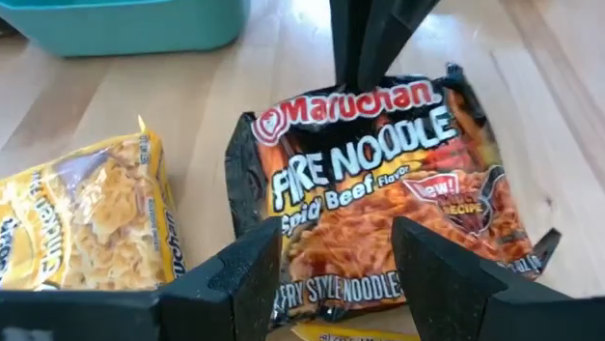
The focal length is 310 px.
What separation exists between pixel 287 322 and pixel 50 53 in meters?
0.303

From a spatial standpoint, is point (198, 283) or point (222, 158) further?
point (222, 158)

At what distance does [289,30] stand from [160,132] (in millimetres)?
136

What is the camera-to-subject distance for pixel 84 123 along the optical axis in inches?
9.01

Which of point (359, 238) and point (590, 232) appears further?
point (590, 232)

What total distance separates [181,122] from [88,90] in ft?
0.308

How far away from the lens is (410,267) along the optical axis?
3.51 inches

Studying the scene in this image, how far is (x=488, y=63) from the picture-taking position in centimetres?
22.4

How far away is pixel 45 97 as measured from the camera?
24.8 cm

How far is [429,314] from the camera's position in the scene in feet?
0.257

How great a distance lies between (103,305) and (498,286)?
0.066 m

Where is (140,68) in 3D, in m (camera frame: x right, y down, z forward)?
(-0.133, -0.084, 0.256)

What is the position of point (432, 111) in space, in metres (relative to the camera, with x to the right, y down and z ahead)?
(0.064, -0.029, 0.152)

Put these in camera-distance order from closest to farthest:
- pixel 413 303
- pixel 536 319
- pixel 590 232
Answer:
pixel 536 319
pixel 413 303
pixel 590 232

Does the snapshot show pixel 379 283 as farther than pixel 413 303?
Yes

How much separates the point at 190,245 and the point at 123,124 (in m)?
0.113

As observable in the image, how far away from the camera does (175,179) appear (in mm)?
195

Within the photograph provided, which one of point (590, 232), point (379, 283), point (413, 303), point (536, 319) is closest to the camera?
point (536, 319)

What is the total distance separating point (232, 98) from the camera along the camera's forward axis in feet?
0.750

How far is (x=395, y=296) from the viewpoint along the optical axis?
0.408ft

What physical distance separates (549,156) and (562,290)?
77mm

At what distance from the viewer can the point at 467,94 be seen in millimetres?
154

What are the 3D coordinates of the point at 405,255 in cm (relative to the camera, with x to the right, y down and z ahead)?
(3.1, 2.5, 9.2)
